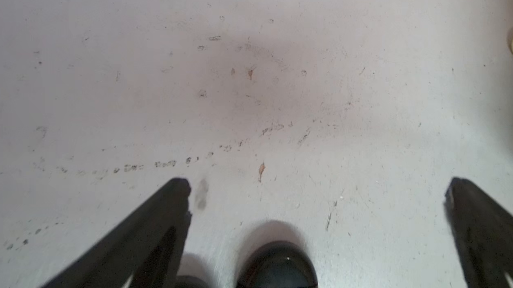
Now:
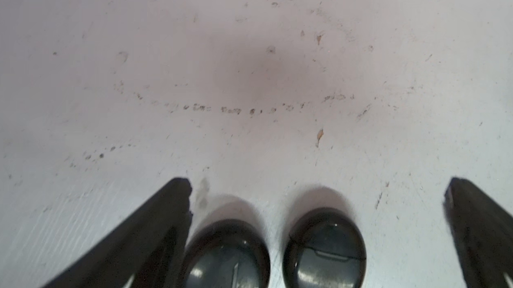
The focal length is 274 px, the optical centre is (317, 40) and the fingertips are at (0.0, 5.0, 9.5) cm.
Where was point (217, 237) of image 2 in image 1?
out of view
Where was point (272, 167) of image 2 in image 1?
[215, 212]
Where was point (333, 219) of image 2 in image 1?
[281, 253]
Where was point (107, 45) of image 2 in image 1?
[22, 123]
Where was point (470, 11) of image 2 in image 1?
[397, 19]
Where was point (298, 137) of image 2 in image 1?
[239, 176]
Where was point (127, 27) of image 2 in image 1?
[43, 100]
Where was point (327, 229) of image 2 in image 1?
[274, 265]
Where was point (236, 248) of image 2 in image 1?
out of view
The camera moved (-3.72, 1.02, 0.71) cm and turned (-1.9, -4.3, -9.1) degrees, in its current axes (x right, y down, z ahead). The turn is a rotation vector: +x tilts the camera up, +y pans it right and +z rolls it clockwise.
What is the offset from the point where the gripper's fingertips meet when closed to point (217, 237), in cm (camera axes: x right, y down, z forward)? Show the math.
Same point in image 1: out of view, so can't triangulate
Estimated depth ~ 14.7 cm
Right of the camera ~ -5.4 cm
Down from the camera ~ 9.9 cm
From the fingertips = (right, down, depth) - fingertips = (-5.4, 9.9, 14.7) - (0.0, 5.0, 9.5) = (-5.4, 4.9, 5.2) cm
If I closed now, would that point be between the fingertips? no
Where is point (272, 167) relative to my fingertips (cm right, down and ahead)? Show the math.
Same point in image 1: (215, 212)
Lens distortion: small
Without the rotation = (215, 212) rotated by (1.9, 4.3, 9.1) degrees = (216, 179)
Parallax in x = 216 - 272 = -56 px
Pixels from centre = 216 - 317 = -101 px
Depth = (focal length * move right - pixels from centre * move ahead) / parallax = (274 * (-3.72) - (-101) * 0.71) / (-56) = (-1019.28 - (-71.71)) / (-56) = -947.57 / (-56) = 16.9 cm
Right of the camera ~ -2.8 cm
Down from the camera ~ 7.3 cm
From the fingertips = (right, down, depth) - fingertips = (-2.8, 7.3, 16.9) - (0.0, 5.0, 9.5) = (-2.8, 2.3, 7.4) cm
If I closed now, would that point be between the fingertips? no
